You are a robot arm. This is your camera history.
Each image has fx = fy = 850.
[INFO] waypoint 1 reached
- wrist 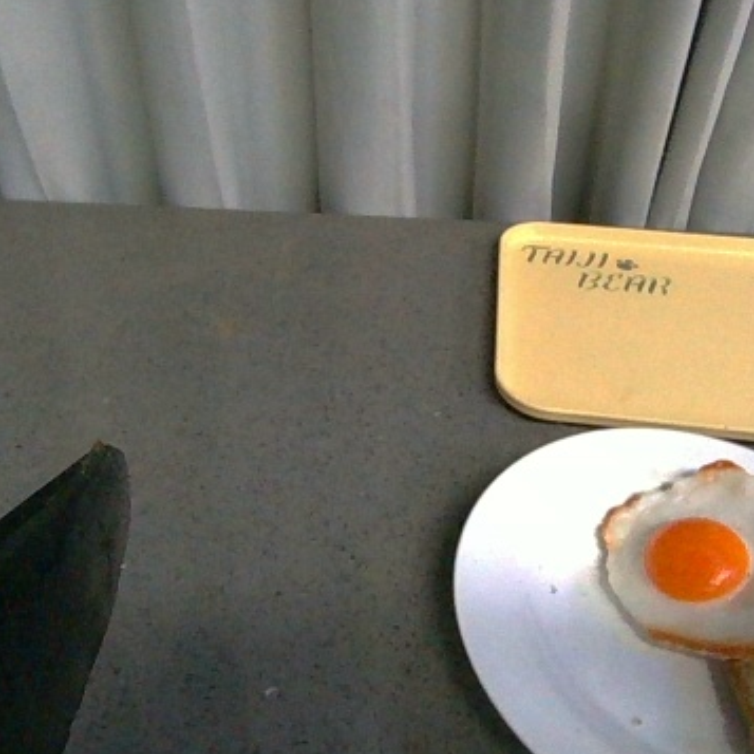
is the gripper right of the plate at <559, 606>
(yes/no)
no
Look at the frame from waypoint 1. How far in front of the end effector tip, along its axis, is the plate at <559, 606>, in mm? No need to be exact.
177
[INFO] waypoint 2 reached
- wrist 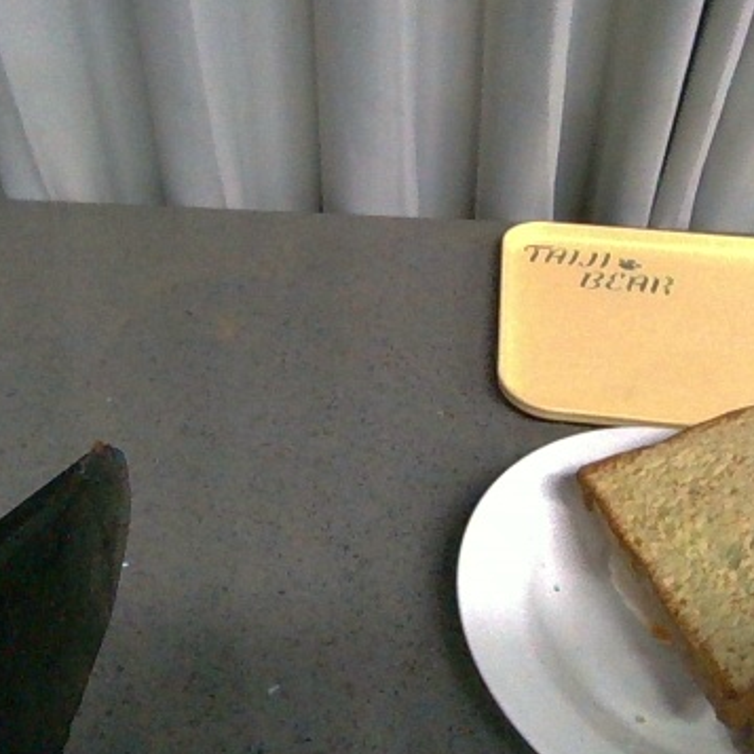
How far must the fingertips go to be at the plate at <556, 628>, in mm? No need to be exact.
292
